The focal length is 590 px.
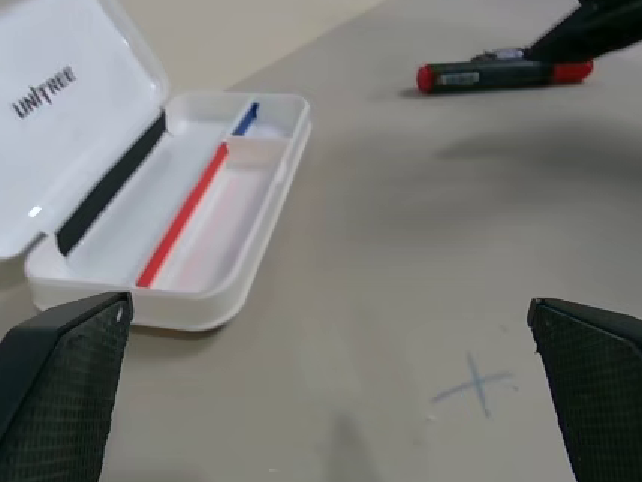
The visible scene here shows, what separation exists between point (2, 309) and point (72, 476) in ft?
0.606

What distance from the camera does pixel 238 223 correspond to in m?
0.278

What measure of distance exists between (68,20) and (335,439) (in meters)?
0.236

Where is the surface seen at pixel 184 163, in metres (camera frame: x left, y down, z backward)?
(0.074, -0.042, -0.320)

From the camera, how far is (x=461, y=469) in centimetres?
18.3

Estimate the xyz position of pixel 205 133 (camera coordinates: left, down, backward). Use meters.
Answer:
(0.068, -0.063, -0.351)

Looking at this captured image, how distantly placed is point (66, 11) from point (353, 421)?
23.8 centimetres

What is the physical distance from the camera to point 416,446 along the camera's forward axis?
0.188 metres

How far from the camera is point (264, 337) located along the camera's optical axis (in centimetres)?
22.3

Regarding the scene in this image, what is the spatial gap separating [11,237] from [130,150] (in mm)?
95

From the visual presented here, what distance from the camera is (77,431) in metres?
0.074

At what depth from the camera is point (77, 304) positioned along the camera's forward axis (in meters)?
0.091

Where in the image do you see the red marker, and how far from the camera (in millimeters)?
(505, 72), 413 millimeters

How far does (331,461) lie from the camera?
184 millimetres

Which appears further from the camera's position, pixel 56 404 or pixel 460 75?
pixel 460 75

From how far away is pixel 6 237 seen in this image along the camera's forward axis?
0.747 ft

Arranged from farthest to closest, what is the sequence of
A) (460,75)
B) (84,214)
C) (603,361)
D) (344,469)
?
1. (460,75)
2. (84,214)
3. (344,469)
4. (603,361)

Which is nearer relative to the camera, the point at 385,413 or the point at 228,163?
the point at 385,413
